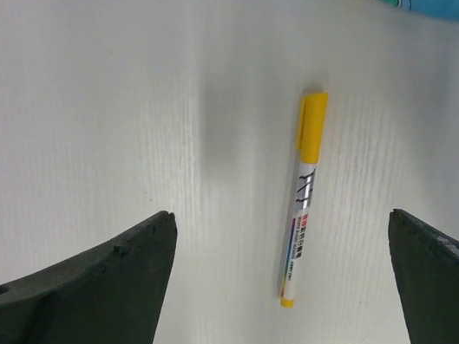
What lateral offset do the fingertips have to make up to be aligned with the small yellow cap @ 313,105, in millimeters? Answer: right: 19 millimeters
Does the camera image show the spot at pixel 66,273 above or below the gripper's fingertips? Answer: below
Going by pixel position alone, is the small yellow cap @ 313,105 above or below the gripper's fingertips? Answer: above
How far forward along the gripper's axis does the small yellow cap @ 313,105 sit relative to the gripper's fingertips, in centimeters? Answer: about 8.5 centimeters
